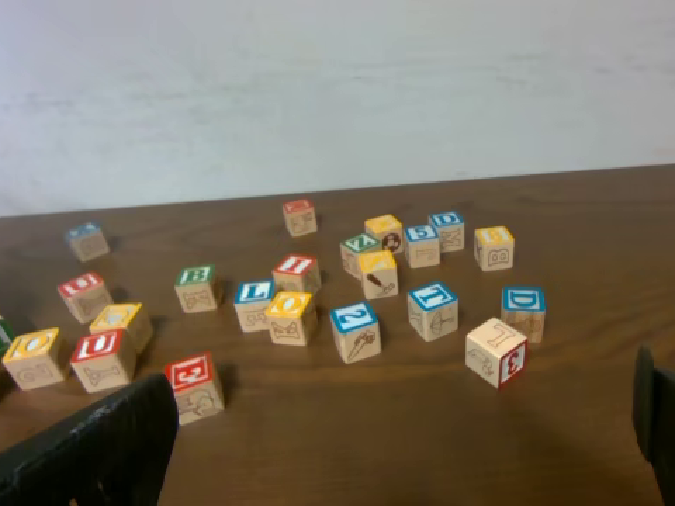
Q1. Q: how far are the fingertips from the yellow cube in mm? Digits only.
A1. 350

